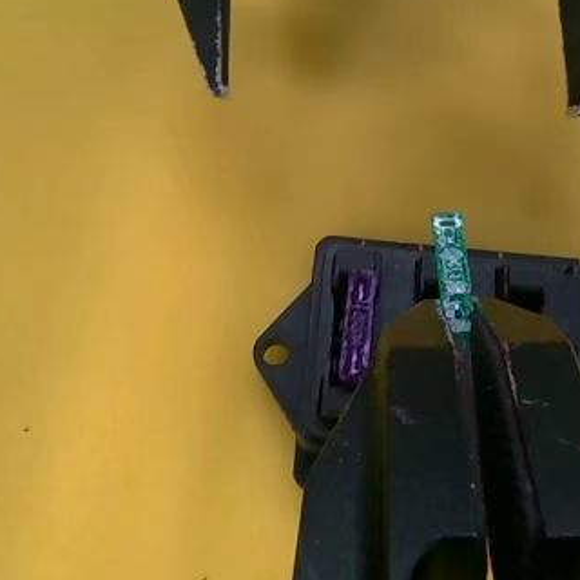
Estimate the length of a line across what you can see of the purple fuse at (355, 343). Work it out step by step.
Real size ≈ 2.0 cm
Endpoints: (351, 385), (363, 270)
Size in pixels = √((363 − 351)² + (385 − 270)²) = 116 px
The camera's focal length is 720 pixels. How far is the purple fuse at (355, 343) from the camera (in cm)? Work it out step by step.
Depth = focal length × real size ÷ size in pixels = 720 × 2.0 ÷ 116 = 12.4 cm
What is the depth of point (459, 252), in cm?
11.5
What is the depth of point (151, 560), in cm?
13.3
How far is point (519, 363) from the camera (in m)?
0.074
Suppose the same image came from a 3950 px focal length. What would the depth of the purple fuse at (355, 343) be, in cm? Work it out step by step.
Depth = focal length × real size ÷ size in pixels = 3950 × 2.0 ÷ 116 = 68.1 cm
